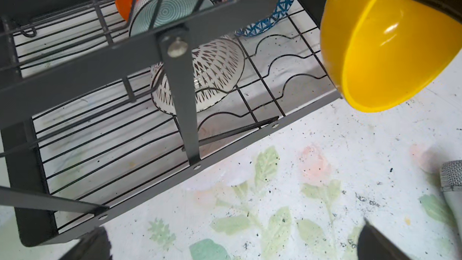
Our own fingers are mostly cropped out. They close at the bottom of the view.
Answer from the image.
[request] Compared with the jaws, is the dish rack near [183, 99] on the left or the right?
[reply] left
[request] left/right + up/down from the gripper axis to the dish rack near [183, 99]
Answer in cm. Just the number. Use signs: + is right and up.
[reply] [-2.6, 2.6]
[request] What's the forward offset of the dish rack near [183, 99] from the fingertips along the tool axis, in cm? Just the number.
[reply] 6.0
